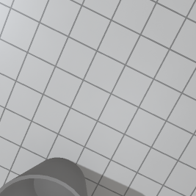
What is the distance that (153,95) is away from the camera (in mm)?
291

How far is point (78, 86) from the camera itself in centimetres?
29.4

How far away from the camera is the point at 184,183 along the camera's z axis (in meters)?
0.297

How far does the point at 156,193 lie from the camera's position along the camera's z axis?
11.79 inches

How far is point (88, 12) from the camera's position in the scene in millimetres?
287

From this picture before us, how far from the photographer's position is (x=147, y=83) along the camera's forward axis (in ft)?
0.951
